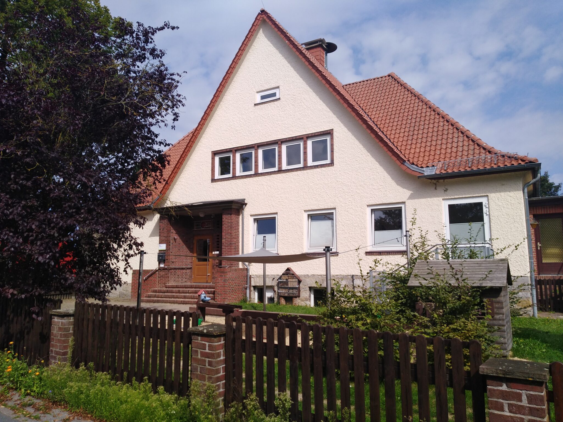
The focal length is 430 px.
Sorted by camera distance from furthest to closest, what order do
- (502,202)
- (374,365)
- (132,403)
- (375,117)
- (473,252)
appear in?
(375,117), (502,202), (473,252), (132,403), (374,365)

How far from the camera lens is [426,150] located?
514 inches

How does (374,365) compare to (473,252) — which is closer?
(374,365)

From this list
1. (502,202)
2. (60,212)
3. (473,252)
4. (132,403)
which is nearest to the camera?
(132,403)

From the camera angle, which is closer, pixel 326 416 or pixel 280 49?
pixel 326 416

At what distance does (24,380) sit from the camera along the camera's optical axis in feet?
19.8

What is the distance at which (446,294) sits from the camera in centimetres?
572

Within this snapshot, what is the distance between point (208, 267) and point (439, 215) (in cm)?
899

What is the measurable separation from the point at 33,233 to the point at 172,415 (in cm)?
334

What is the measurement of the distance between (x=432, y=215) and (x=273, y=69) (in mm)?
7809

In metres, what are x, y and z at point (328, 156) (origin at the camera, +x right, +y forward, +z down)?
(1.53, 14.28, -1.79)

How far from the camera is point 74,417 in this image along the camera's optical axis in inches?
197

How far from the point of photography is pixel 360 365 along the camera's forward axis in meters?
3.70

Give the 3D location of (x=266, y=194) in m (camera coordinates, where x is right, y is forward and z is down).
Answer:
(-0.54, 15.18, -0.56)

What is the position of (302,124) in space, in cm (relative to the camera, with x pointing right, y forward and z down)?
(73, 1482, -297)

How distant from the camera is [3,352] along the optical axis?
701 cm

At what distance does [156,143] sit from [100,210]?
5.85ft

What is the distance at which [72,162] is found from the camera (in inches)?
254

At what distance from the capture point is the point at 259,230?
50.8 ft

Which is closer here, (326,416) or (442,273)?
(326,416)

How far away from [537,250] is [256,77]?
473 inches

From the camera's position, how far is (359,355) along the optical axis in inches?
146

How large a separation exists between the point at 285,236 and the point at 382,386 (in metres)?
9.63
